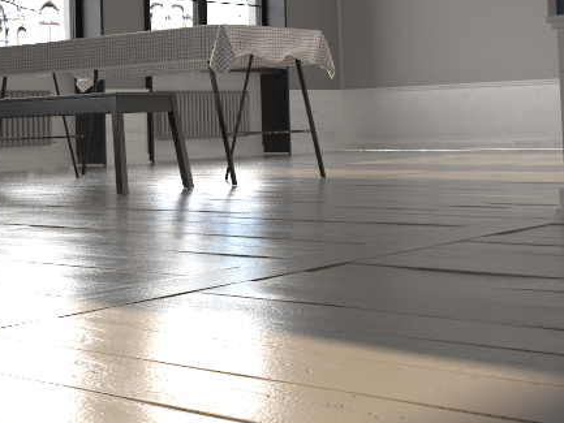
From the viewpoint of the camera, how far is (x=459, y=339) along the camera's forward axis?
5.31ft

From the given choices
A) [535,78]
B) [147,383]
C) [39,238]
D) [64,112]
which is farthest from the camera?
[535,78]

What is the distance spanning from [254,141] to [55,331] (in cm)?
908

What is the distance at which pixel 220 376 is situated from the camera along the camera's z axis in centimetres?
141

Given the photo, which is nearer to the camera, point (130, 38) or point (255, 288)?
point (255, 288)

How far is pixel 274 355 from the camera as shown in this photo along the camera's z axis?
60.0 inches

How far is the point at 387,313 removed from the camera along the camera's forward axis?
184 centimetres

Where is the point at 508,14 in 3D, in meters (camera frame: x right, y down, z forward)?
(2.01, -1.74, 10.17)

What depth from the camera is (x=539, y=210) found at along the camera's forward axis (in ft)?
12.1

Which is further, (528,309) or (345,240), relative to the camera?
(345,240)

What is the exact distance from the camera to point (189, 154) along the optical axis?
1009 cm

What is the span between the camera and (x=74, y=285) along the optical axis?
223 centimetres

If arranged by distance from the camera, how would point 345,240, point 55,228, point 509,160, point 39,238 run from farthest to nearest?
point 509,160, point 55,228, point 39,238, point 345,240

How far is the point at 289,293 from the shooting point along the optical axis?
2050mm

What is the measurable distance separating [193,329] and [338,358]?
1.00 feet

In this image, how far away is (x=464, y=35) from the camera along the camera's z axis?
34.3 feet

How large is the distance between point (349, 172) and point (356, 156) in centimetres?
278

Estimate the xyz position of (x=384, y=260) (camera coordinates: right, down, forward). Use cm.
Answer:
(22, 10, 248)

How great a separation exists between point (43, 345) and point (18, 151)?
7240 mm

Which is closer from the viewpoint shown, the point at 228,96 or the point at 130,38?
the point at 130,38

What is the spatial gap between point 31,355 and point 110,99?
12.2 ft

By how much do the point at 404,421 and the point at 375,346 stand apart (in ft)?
1.25

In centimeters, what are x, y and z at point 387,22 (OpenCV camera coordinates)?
(101, -180, 1096)
